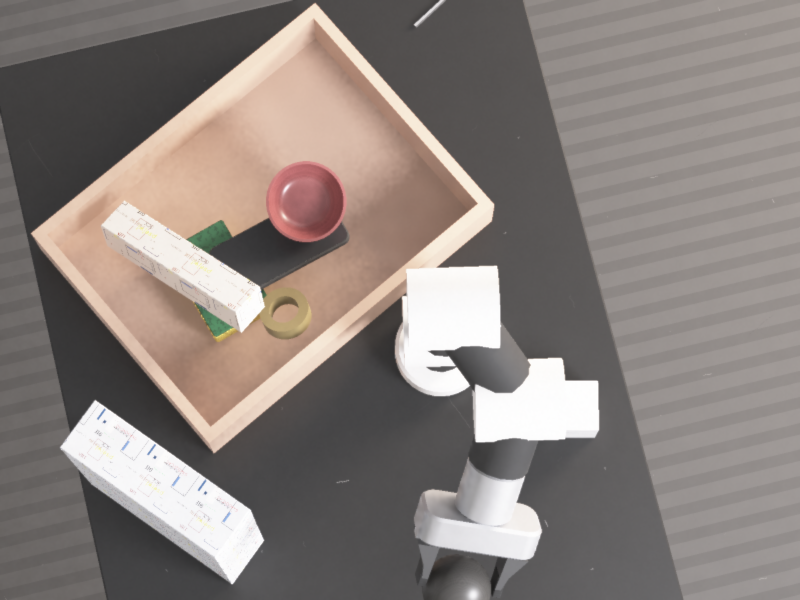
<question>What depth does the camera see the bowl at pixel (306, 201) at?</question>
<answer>2.7 m</answer>
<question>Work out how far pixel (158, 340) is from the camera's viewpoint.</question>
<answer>2.8 m</answer>
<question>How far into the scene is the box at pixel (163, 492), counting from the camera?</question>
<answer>2.5 m</answer>
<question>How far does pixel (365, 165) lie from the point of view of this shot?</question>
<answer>2.8 m</answer>
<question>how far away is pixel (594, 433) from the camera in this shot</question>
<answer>2.7 m</answer>
